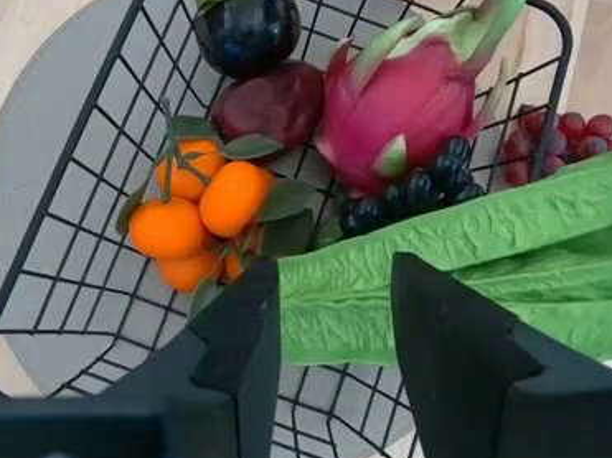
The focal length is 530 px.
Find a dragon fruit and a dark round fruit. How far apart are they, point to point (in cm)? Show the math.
Dragon fruit: at (400, 91), depth ≈ 28.9 cm
Dark round fruit: at (246, 28), depth ≈ 30.7 cm
Offset across the image ≈ 9.4 cm
Depth offset = 30.7 − 28.9 = 1.8 cm
Total distance = √(offset across the image² + depth offset²) = √(9.4² + 1.8²) = 9.6 cm
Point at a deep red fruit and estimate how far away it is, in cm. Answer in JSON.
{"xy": [571, 122], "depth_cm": 37.2}
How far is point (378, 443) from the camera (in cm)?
35.4
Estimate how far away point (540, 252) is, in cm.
21.4
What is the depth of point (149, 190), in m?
0.365
